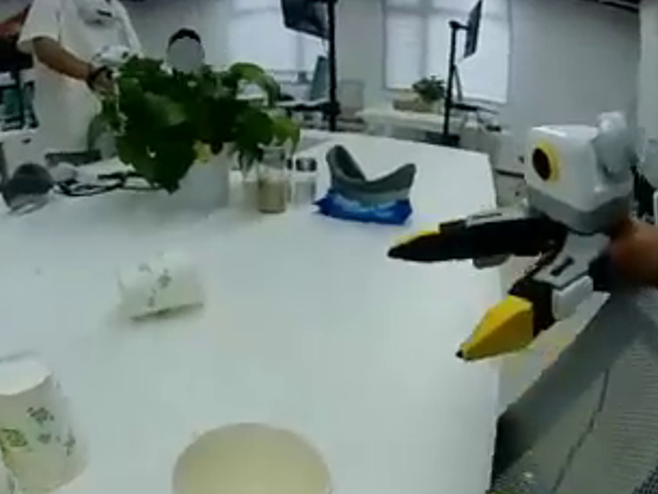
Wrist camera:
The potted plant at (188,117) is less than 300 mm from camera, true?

No

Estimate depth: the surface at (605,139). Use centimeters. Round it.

Close to 26 cm.

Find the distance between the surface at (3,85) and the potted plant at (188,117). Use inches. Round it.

I get 199 in.

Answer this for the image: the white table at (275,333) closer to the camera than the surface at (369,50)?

Yes

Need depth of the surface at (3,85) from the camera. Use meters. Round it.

Maybe 4.04 m.

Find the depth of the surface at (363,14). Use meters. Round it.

Looks like 5.46 m.

